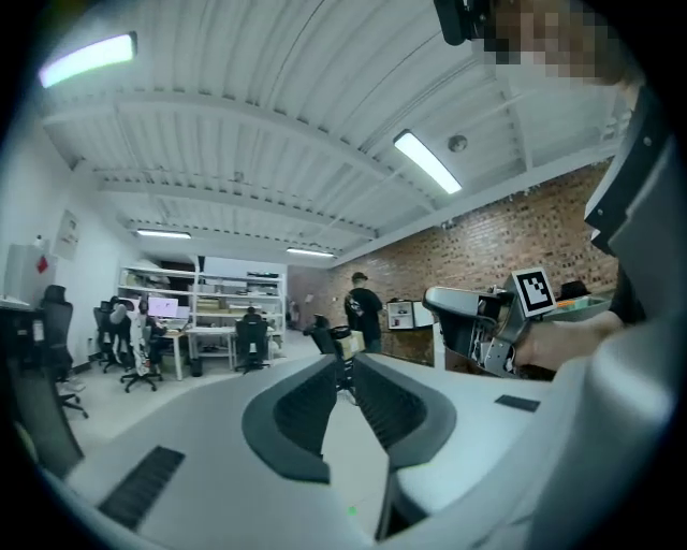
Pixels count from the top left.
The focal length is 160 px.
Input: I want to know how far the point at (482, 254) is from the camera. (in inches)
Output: Approx. 104.8 in
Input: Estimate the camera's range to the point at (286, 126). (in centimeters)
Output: Approx. 165.3 cm
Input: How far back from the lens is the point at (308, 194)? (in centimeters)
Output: Approx. 332.2 cm
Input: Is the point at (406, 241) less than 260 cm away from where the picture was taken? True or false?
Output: False
